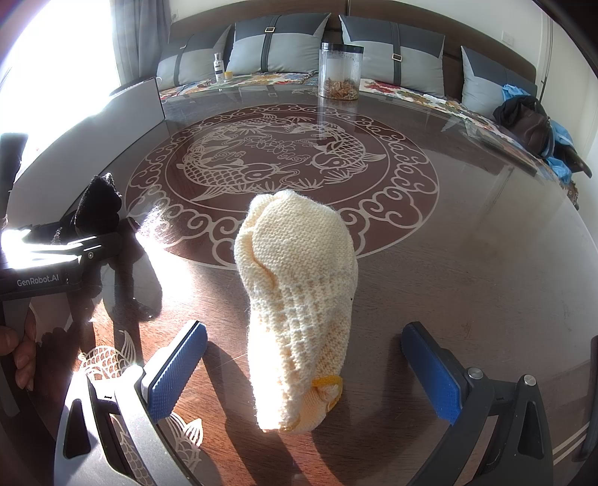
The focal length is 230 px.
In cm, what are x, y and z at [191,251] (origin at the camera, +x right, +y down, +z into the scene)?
(-7.7, -0.3, 14.7)

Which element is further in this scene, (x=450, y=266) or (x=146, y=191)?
(x=146, y=191)

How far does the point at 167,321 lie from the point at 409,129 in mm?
374

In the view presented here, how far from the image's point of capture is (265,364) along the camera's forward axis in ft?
0.222

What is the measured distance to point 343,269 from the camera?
0.079 metres

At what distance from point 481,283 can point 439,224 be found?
0.060 m

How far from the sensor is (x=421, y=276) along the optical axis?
0.136 m

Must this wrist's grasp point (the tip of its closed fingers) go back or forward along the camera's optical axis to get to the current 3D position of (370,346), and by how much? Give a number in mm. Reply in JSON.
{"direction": "back", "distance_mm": 19}

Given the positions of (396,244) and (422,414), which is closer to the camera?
(422,414)

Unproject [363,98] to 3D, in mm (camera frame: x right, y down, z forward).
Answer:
(127, -331, 386)

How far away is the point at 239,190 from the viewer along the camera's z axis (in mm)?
186

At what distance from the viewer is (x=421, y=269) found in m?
0.138

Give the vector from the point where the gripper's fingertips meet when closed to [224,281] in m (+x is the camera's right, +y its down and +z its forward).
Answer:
(-0.048, -0.022, 0.004)

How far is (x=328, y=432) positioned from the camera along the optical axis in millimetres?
85

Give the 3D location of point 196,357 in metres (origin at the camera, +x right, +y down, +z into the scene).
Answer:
(-0.052, 0.049, 0.095)

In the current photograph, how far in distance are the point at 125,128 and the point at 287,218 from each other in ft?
1.333

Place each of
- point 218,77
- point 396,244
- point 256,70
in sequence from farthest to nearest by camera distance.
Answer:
point 256,70, point 218,77, point 396,244

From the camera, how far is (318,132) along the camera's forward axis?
25.6 cm

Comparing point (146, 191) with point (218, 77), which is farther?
point (218, 77)

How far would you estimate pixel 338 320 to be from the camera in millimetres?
85

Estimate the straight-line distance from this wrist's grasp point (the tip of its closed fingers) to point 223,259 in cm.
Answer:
6.4

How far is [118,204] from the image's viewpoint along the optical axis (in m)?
0.153

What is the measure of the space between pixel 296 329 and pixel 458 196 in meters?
0.216

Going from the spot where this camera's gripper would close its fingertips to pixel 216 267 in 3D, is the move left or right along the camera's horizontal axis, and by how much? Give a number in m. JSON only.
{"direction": "left", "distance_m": 0.056}

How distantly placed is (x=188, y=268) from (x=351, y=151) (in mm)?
197

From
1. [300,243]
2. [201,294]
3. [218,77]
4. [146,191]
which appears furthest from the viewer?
[218,77]

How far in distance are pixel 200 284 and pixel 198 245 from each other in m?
0.033
